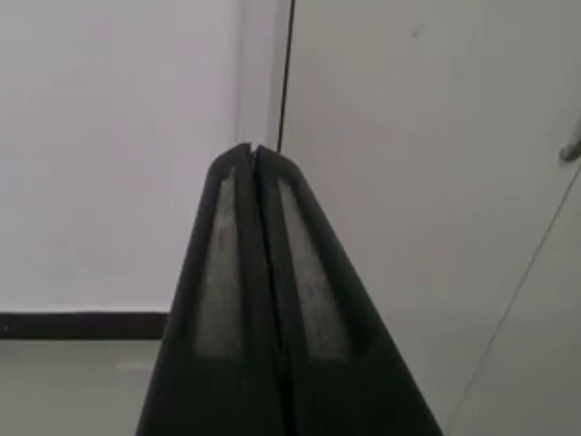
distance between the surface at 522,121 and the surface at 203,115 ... 43.6 centimetres
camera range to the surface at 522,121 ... 54.3 centimetres
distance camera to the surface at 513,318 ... 73.5 centimetres
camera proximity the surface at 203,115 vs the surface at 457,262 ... the surface at 457,262
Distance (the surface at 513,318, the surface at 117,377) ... 67.0 centimetres
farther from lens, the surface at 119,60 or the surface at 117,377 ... the surface at 117,377
